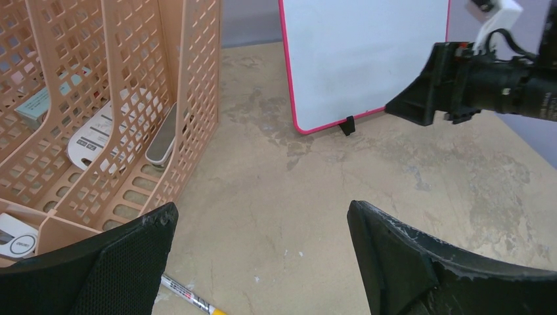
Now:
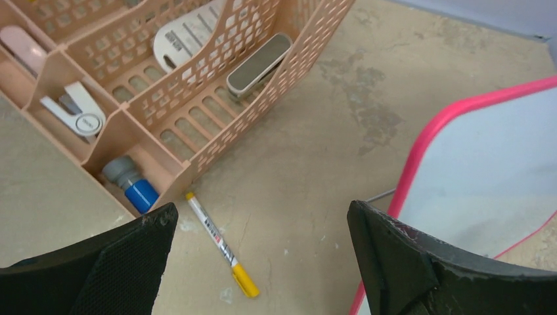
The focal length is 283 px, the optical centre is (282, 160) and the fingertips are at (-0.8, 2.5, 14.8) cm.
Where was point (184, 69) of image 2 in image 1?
[100, 161]
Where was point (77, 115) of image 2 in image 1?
[9, 242]
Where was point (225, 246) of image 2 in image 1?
[198, 299]
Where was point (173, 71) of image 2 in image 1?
[89, 167]
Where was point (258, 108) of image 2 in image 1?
[180, 168]
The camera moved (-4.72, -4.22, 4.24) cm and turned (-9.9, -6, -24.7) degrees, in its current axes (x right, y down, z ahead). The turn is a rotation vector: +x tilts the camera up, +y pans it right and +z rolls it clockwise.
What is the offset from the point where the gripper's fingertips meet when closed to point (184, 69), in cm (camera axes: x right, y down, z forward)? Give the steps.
Match in image 1: (100, 161)
Lens distortion: small, but the shift is too small to rely on once the turn is undone
Estimated depth ≈ 29.9 cm
Right of the camera = (x − centre x) × depth ÷ focal length = (184 − 282) × 29.9 ÷ 283 = -10.4 cm
Down from the camera = (y − centre y) × depth ÷ focal length = (69 − 160) × 29.9 ÷ 283 = -9.6 cm
Offset = (right, down, depth) − fingertips = (-10.4, -9.6, 29.9) − (-0.8, 2.5, 14.8) = (-9.6, -12.1, 15.1) cm
Would closing now pinch that exact spot? no
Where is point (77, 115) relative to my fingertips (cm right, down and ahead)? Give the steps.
Match in image 1: (9, 242)
Lens distortion: small
Corrected for the turn = (9, 242) rotated by (9.9, 6, 24.7) degrees = (62, 84)
Disparity in y = 84 − 115 = -31 px
Pixels from centre = 84 − 160 = -76 px
Depth = (focal length × move down − pixels from centre × move ahead) ÷ disparity = (283 × (-4.22) − (-76) × 4.24) ÷ (-31) = (-1194.26 − (-322.24)) ÷ (-31) = -872.02 ÷ (-31) = 28.1 cm
Right of the camera ≈ -20.7 cm
Down from the camera ≈ -4.5 cm
Offset = (right, down, depth) − fingertips = (-20.7, -4.5, 28.1) − (-0.8, 2.5, 14.8) = (-19.9, -7.0, 13.3) cm
Would closing now pinch that exact spot? no
